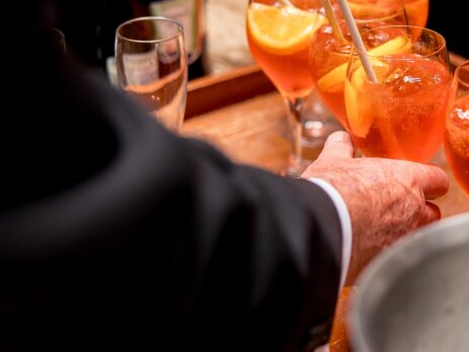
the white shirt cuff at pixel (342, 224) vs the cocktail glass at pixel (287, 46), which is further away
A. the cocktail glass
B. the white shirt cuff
A. the cocktail glass
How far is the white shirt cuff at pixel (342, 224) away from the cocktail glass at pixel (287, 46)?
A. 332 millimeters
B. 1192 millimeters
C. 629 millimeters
A. 332 millimeters
